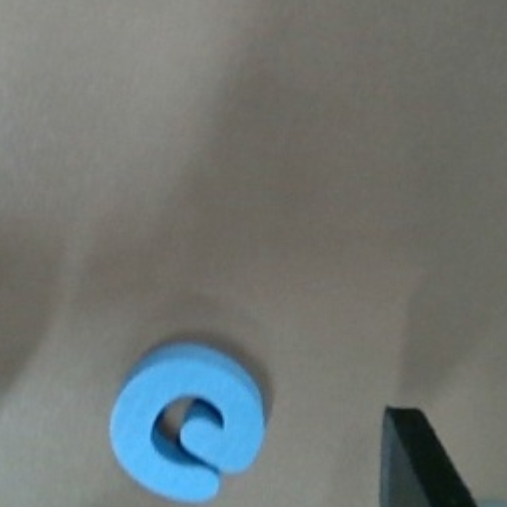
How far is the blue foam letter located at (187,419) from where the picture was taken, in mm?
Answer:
163 mm
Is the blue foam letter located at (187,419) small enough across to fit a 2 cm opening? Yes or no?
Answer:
no
